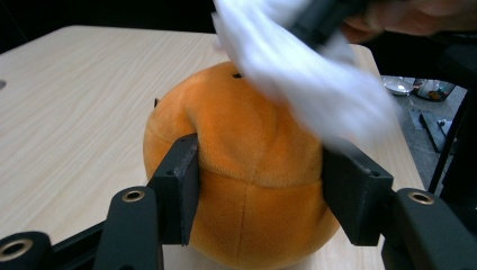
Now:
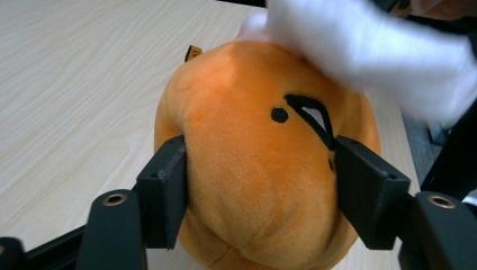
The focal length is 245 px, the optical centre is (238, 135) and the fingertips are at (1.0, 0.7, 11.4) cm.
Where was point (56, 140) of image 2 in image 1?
[69, 176]
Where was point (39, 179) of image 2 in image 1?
[55, 216]
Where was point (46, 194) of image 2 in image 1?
[61, 230]
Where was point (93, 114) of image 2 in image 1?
[104, 148]
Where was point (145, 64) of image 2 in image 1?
[150, 98]
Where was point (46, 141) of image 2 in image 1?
[60, 178]
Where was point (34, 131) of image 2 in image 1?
[48, 169]
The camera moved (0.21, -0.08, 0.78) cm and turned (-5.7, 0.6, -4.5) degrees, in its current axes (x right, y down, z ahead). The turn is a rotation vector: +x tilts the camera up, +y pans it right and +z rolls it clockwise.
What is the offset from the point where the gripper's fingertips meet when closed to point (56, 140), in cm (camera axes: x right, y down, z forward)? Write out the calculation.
Same point in image 1: (69, 176)
Lens distortion: small
Without the rotation = (69, 176) rotated by (5.7, -0.6, 4.5) degrees = (65, 138)
Parallax in x = 65 - 56 = 9 px, too small to triangulate
Depth by eye ~ 20.4 cm
Right of the camera = (x - centre x) * depth / focal length = (56 - 238) * 20.4 / 245 = -15.2 cm
Down from the camera = (y - centre y) * depth / focal length = (140 - 135) * 20.4 / 245 = 0.4 cm
Offset = (right, down, depth) - fingertips = (-15.2, 0.4, 20.4) - (1.0, 0.7, 11.4) = (-16.2, -0.3, 9.0) cm
Would the fingertips close on that exact spot? no
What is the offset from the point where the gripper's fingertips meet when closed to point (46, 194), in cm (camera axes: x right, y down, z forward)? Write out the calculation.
Same point in image 1: (61, 230)
Lens distortion: small
Without the rotation = (61, 230) rotated by (5.7, -0.6, 4.5) degrees = (57, 190)
Parallax in x = 57 - 46 = 11 px
Pixels from centre = 57 - 238 = -181 px
Depth = (focal length * move right - pixels from centre * move ahead) / parallax = (245 * 0.21 - (-181) * 0.78) / 11 = (51.45 - (-141.18)) / 11 = 192.63 / 11 = 17.5 cm
Right of the camera ~ -13.9 cm
Down from the camera ~ 4.3 cm
Offset = (right, down, depth) - fingertips = (-13.9, 4.3, 17.5) - (1.0, 0.7, 11.4) = (-14.9, 3.6, 6.1) cm
Would the fingertips close on that exact spot? no
